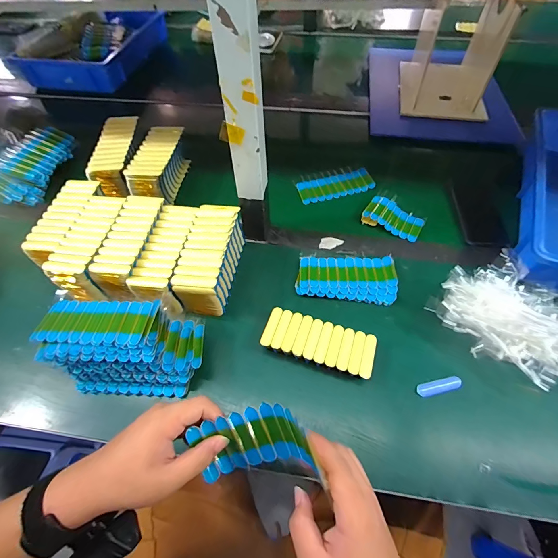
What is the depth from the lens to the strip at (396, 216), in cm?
59.4
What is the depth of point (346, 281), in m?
0.512
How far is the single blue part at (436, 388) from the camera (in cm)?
43.6
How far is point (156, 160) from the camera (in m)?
0.612
